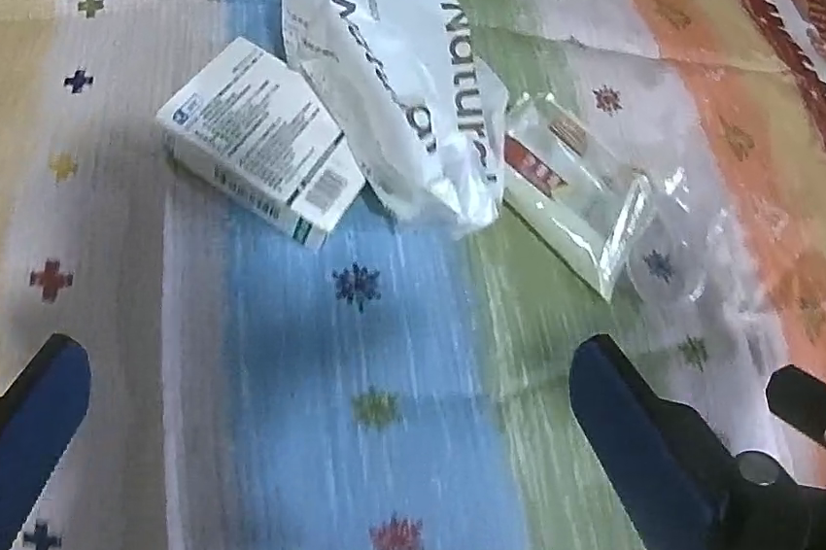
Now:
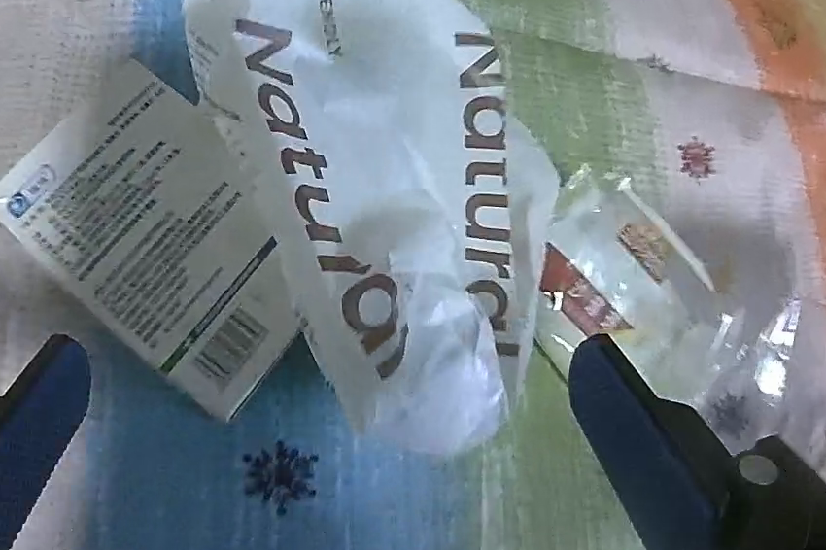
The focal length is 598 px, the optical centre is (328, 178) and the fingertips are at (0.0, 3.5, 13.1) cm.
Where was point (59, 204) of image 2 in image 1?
[208, 115]
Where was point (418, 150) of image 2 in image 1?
[425, 66]
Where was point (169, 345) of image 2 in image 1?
[289, 190]
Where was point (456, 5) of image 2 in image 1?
out of view
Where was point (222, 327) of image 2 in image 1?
[319, 179]
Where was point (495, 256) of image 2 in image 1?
[474, 128]
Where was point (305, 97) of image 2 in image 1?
[366, 37]
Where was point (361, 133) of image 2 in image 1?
[393, 57]
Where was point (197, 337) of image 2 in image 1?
[305, 185]
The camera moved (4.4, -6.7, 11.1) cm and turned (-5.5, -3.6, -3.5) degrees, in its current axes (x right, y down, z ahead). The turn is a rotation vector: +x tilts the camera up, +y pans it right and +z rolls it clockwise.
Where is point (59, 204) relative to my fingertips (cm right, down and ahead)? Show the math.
Same point in image 1: (208, 115)
Lens distortion: too large to triangulate
Depth ≈ 16.6 cm
Right of the camera ≈ -8.0 cm
Down from the camera ≈ 0.8 cm
Offset = (right, down, depth) − fingertips = (-8.0, 0.8, 16.6) − (0.0, 3.5, 13.1) = (-8.0, -2.7, 3.5) cm
If I closed now, would that point be between the fingertips? no
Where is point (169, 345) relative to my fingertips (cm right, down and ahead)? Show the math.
Same point in image 1: (289, 190)
Lens distortion: small
With the camera's turn undone = (289, 190) rotated by (5.5, 3.6, 3.5) degrees = (328, 131)
Shift in y = 131 − 345 = -214 px
Pixels from centre = 131 − 178 = -47 px
Depth = (focal length × move down − pixels from centre × move ahead) ÷ shift = (598 × (-6.7) − (-47) × 11.1) ÷ (-214) = (-4006.6 − (-521.7)) ÷ (-214) = -3484.9 ÷ (-214) = 16.3 cm
Right of the camera ≈ -4.6 cm
Down from the camera ≈ 4.8 cm
Offset = (right, down, depth) − fingertips = (-4.6, 4.8, 16.3) − (0.0, 3.5, 13.1) = (-4.6, 1.3, 3.2) cm
If I closed now, would that point be between the fingertips? no
